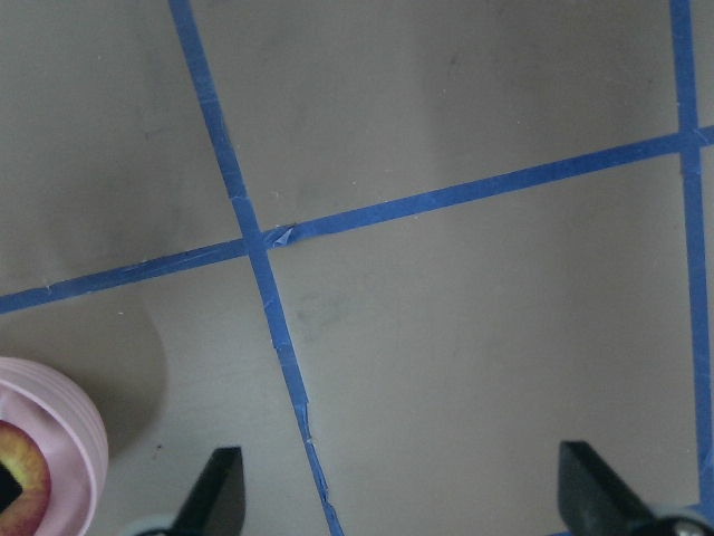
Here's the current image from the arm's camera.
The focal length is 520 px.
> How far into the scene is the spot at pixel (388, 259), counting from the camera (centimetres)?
Its depth is about 28.5 centimeters.
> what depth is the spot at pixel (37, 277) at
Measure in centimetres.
Approximately 28.6 centimeters.
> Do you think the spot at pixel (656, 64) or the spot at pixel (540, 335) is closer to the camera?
It looks like the spot at pixel (656, 64) is nearer.
